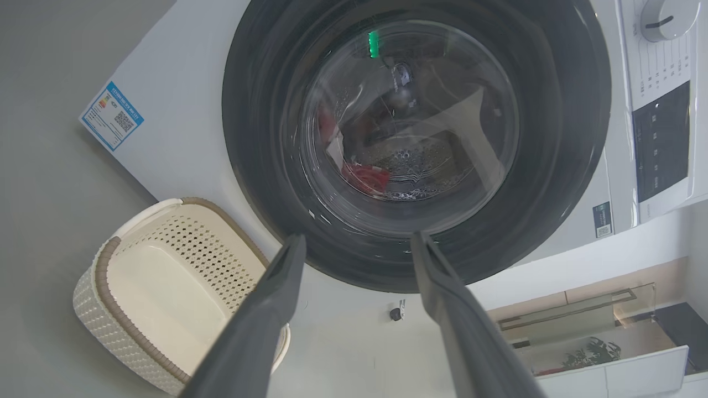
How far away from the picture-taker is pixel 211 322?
0.48 m

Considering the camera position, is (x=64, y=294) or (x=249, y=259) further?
(x=249, y=259)

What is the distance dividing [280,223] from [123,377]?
0.29m

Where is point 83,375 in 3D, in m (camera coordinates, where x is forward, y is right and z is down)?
(0.317, -0.332, 0.222)

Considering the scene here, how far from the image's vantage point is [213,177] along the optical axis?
0.41 m

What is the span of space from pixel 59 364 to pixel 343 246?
0.37 metres

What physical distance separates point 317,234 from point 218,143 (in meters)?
0.19

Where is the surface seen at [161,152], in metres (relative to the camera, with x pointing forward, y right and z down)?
(0.392, -0.278, -0.062)

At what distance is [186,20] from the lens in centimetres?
29.6

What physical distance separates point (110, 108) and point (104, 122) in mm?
27

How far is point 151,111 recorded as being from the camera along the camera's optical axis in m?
0.36

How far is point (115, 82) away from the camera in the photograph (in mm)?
340

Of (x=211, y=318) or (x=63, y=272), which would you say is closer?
(x=63, y=272)

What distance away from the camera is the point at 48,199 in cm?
35.3

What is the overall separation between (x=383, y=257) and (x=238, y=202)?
0.24 metres

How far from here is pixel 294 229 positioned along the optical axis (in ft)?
1.31

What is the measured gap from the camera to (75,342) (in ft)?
1.05

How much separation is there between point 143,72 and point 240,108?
142 millimetres

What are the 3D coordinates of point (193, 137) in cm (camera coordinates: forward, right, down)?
(37.6, -22.1, -8.0)

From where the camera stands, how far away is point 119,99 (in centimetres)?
35.3

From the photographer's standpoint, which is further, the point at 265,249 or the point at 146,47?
the point at 265,249
